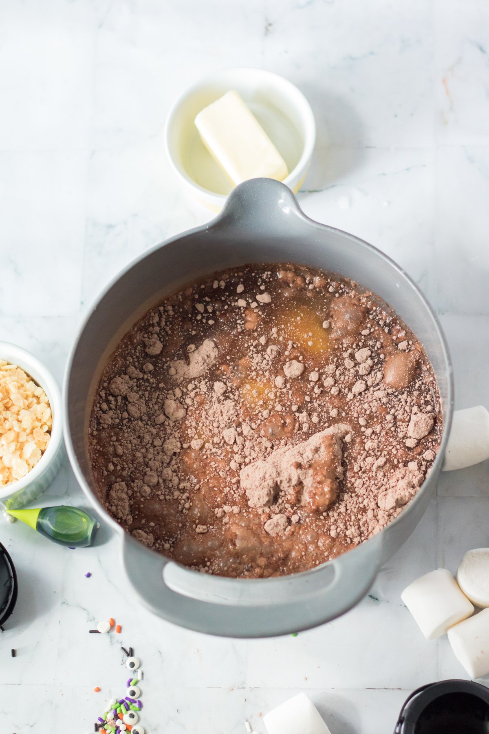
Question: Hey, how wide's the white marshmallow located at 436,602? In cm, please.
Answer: approx. 3.3cm

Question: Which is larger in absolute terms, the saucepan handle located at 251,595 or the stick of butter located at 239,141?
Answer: the saucepan handle

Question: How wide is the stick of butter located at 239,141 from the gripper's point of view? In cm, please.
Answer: approx. 3.9cm

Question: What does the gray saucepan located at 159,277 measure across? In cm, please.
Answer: approx. 22.5cm

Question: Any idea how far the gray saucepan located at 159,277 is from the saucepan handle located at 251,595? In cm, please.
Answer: approx. 20.4cm

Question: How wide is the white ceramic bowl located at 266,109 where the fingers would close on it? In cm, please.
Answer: approx. 10.4cm

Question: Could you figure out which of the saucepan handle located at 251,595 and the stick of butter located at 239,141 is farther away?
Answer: the stick of butter

